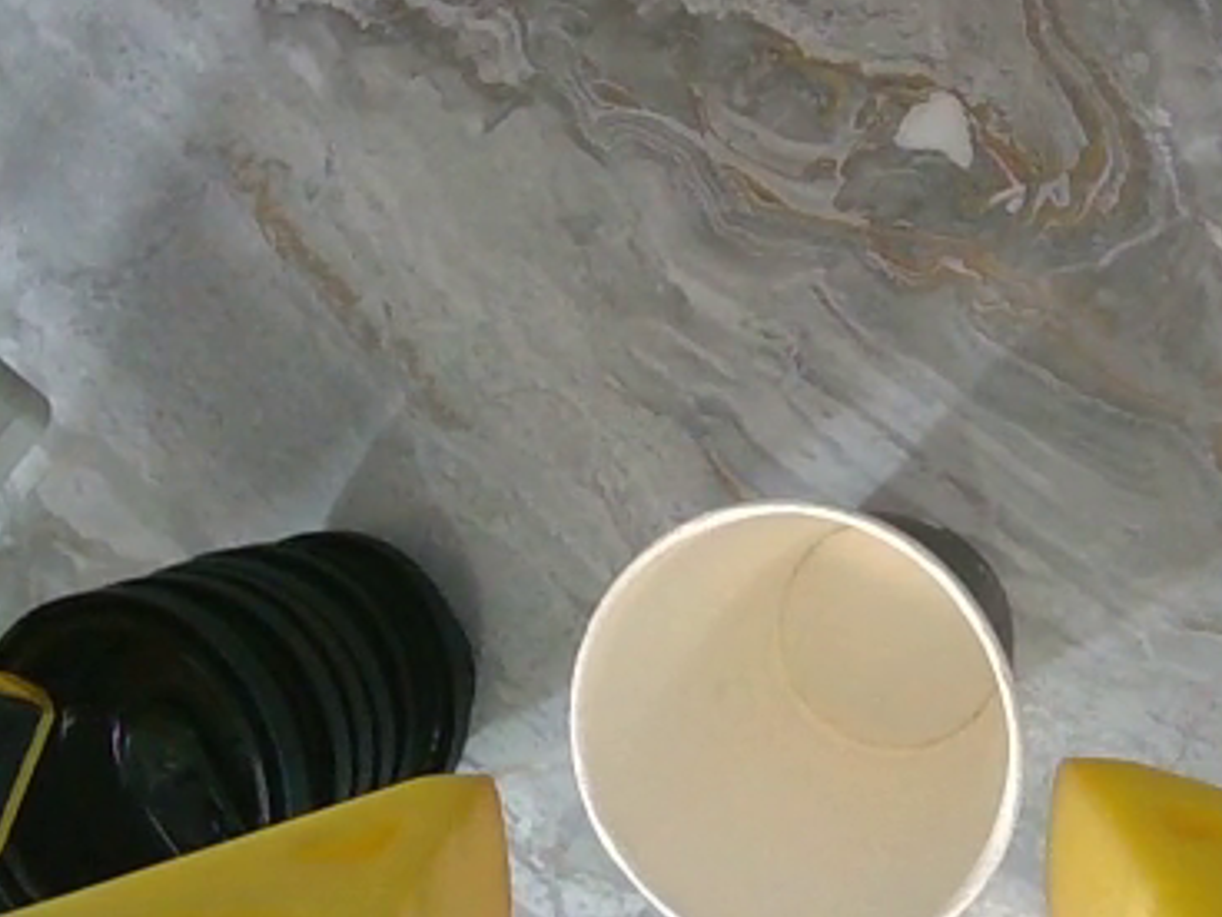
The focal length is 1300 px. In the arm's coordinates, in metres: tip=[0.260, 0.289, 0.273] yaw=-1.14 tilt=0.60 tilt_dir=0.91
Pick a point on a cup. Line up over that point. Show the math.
Cup: at (795, 712)
Where the gripper would land: (1074, 551)
Gap right in the image ≈ -0.073 m
Gap up in the image ≈ -0.042 m
Image right, in the arm's axes = (cos(yaw), sin(yaw)) = (cos(-1.14), sin(-1.14)) = (0.418, -0.909)
Image up, in the arm's axes = (-sin(yaw), cos(yaw)) = (0.909, 0.418)
Move = gap right × image right + gap up × image up = -0.073 × (0.418, -0.909) + (-0.042) × (0.909, 0.418) = (-0.069, 0.049) m
Goal = tip + move = (0.260, 0.289) + (-0.069, 0.049) = (0.191, 0.338) m
Distance to move = √((-0.069)² + 0.049²) = 0.085 m
Already lined up (within 0.02 m)? 0.085 ≥ 0.02, so no
